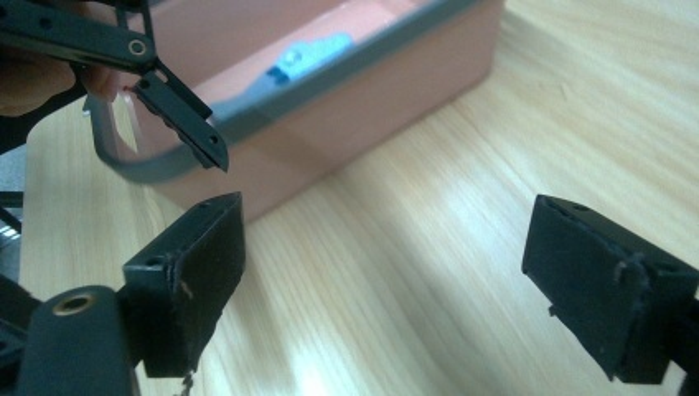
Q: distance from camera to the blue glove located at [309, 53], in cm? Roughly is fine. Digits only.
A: 29
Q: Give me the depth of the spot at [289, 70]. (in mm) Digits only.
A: 282
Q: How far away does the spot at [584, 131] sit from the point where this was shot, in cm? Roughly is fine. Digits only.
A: 23
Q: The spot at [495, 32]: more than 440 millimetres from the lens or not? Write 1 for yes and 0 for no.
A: 0
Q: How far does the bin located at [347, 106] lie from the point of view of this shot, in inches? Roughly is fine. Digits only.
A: 8
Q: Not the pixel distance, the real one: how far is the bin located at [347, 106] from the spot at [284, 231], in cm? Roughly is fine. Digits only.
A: 9
